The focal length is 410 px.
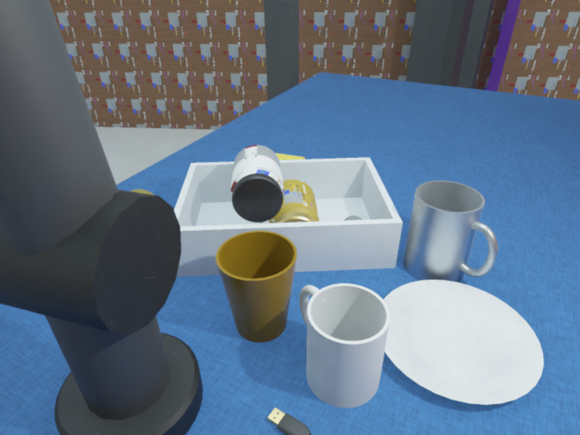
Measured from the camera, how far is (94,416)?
0.35 m

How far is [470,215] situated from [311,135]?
56.4 cm

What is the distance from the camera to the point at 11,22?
0.18m

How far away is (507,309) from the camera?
476 mm

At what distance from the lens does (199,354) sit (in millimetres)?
448

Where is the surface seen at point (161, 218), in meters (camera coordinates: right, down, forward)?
(-0.093, 0.001, 0.295)

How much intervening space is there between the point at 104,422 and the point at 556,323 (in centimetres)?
48.8

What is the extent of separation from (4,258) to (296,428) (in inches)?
10.65

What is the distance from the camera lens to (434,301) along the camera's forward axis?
0.50 m

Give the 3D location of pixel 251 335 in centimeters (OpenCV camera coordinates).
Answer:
(-4.3, 13.0, 45.3)

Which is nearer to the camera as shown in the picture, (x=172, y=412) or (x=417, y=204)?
(x=172, y=412)

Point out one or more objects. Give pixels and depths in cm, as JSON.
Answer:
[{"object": "plate", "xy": [462, 342], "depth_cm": 45.2}, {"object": "mug", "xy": [341, 360], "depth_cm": 35.7}, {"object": "cup", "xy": [258, 296], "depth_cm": 40.8}, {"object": "plug", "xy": [288, 423], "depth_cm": 37.2}]

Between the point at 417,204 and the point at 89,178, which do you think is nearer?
the point at 89,178

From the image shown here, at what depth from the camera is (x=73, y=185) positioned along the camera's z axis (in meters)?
0.23

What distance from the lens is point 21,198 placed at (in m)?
0.22

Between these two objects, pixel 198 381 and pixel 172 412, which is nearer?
pixel 172 412

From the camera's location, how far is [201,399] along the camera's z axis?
39.3cm

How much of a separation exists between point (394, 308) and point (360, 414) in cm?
13.6
